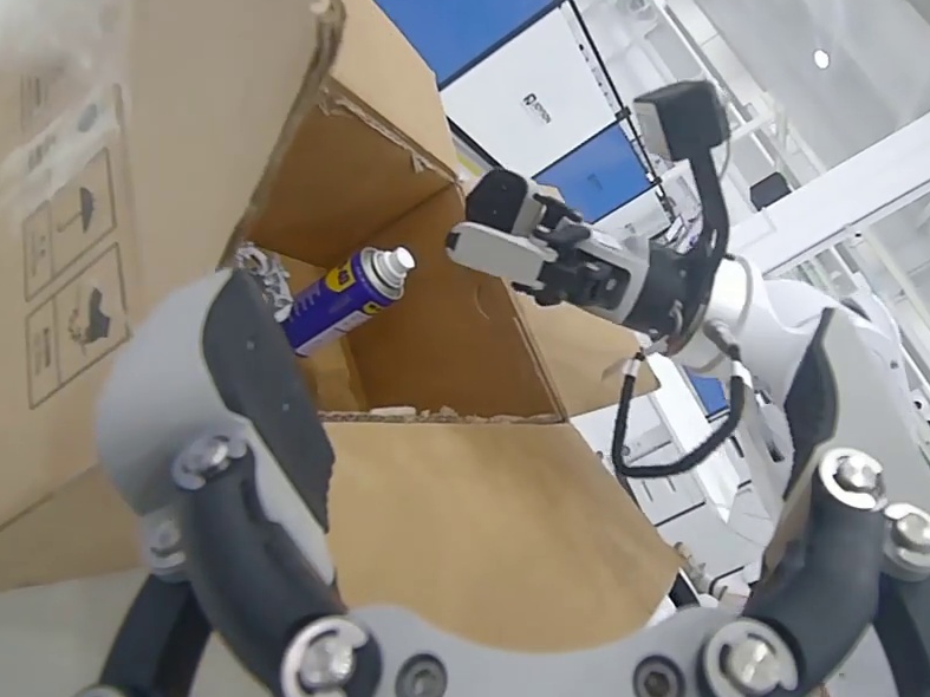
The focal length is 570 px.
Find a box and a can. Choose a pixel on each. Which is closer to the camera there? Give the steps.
Box: pixel (66, 279), depth ≈ 17.1 cm
Can: pixel (350, 294), depth ≈ 39.8 cm
Depths: 17.1 < 39.8
Closer to the camera: box
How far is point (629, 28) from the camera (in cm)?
607.8
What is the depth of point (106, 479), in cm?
15.7
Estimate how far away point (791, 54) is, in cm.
599.1
